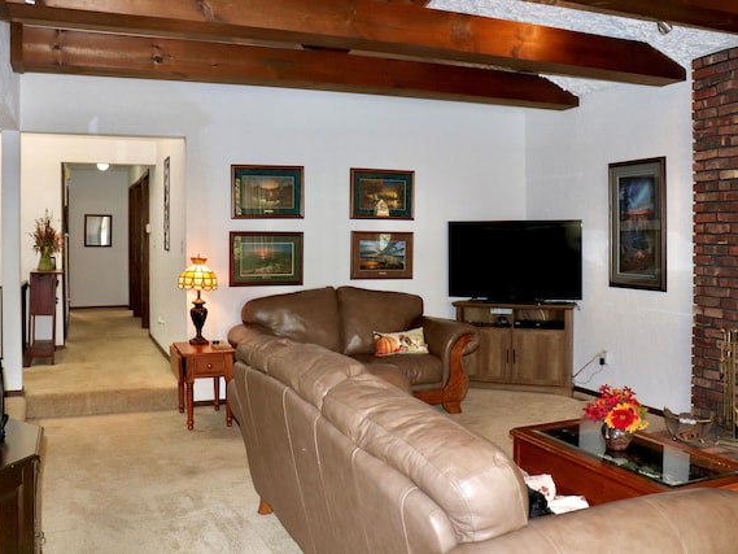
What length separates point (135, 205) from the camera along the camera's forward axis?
36.7ft

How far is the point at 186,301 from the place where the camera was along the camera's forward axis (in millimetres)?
6320

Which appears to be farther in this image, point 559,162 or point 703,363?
point 559,162

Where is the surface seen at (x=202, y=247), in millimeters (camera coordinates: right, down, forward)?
(-1402, -252, 6160)

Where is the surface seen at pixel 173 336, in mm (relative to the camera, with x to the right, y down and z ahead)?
(-1899, 579, 7073)

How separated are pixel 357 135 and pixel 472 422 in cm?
276

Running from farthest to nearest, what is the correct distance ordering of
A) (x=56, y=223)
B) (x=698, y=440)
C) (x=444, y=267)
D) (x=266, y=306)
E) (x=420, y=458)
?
1. (x=56, y=223)
2. (x=444, y=267)
3. (x=266, y=306)
4. (x=698, y=440)
5. (x=420, y=458)

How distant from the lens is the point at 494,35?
4.86 m

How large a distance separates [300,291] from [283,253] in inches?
14.3

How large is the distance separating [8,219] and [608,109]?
16.5ft

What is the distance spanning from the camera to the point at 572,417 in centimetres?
586

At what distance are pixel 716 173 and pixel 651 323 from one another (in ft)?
4.35

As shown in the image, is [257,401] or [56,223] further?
[56,223]

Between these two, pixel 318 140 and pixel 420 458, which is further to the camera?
pixel 318 140

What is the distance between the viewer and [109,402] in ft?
19.2

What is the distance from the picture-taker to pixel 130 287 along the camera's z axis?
12286 millimetres

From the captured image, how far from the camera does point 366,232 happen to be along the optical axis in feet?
22.0

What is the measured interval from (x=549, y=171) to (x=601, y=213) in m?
0.82

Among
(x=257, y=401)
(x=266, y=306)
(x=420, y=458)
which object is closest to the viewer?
(x=420, y=458)

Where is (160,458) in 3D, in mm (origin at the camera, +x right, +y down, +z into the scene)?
(-1339, 1164, 4676)

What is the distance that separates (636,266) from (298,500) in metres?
4.19

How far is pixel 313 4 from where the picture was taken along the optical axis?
4261mm

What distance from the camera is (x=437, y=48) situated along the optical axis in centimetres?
467
